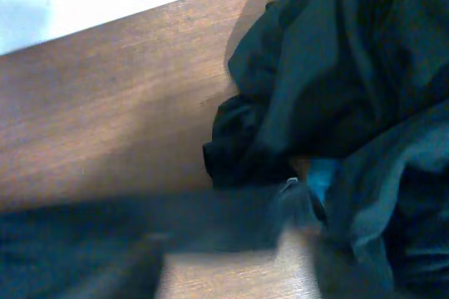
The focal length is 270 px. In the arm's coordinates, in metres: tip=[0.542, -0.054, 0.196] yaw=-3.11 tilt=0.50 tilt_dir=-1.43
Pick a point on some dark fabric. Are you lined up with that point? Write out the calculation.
Dark fabric: at (79, 250)
Where the gripper would land: (248, 196)
Gap right in the picture ≈ -0.190 m
Gap up in the picture ≈ -0.067 m
Picture right, in the arm's axes = (cos(yaw), sin(yaw)) = (cos(-3.11), sin(-3.11)) = (-1.000, -0.032)
Picture up, in the arm's axes = (-sin(yaw), cos(yaw)) = (0.032, -1.000)
Move = gap right × picture right + gap up × picture up = -0.190 × (-1.000, -0.032) + (-0.067) × (0.032, -1.000) = (0.188, 0.073) m
New position = tip + move = (0.542, -0.054) + (0.188, 0.073) = (0.730, 0.019) m
Length of the move = √(0.188² + 0.073²) = 0.202 m
Lined up (within 0.02 m)? 0.202 ≥ 0.02, so no
